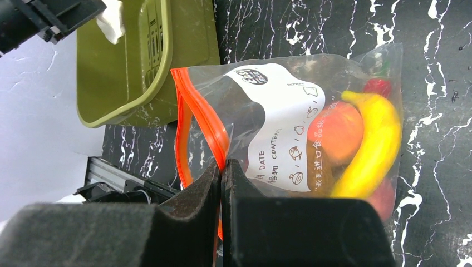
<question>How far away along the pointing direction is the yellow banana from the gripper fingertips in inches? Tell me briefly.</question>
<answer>Around 1.9 in forward.</answer>
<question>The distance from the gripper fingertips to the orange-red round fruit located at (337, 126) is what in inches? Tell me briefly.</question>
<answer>5.7 in, roughly.</answer>
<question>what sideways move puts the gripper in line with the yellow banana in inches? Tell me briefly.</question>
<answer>For the yellow banana: 5.7 in right.</answer>
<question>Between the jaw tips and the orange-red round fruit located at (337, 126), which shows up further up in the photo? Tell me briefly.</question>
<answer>In the photo, the orange-red round fruit located at (337, 126) appears further up.</answer>
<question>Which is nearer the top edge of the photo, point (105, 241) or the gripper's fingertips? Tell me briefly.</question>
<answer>The gripper's fingertips are nearer the top of the photo than point (105, 241).</answer>
